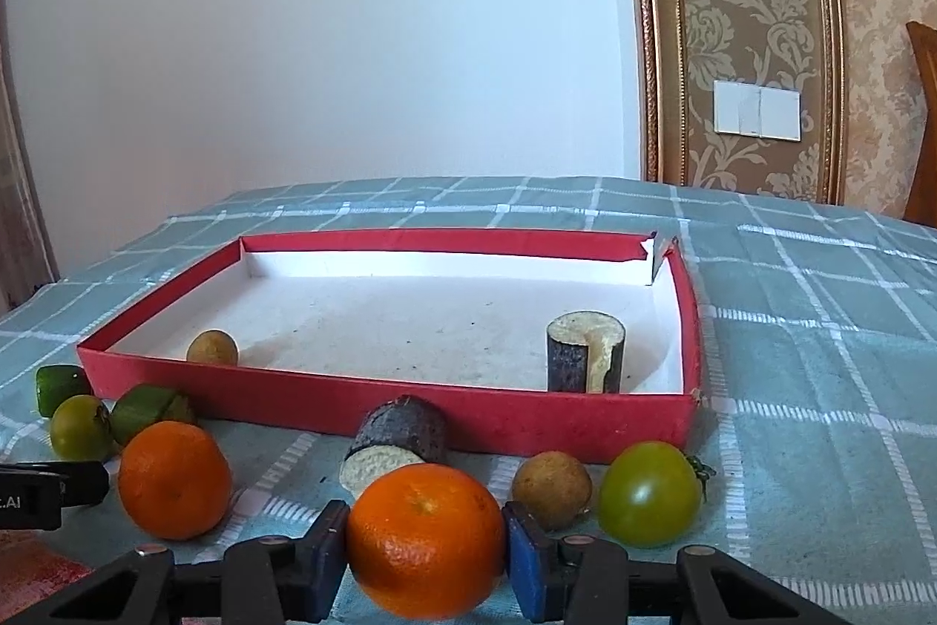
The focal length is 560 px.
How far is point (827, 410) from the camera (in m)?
0.216
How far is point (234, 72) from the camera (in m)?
0.839
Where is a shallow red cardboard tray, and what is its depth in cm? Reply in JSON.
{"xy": [490, 420], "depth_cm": 20.9}
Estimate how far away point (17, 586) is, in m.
0.154
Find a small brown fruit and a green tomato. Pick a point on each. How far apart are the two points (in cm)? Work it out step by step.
Small brown fruit: pixel (551, 484), depth ≈ 17.5 cm
Green tomato: pixel (651, 494), depth ≈ 15.8 cm
Offset across the image ≈ 2.8 cm
Depth offset = 17.5 - 15.8 = 1.7 cm
Straight-line distance = sqrt(offset across the image^2 + depth offset^2) = sqrt(2.8^2 + 1.7^2) = 3.3 cm
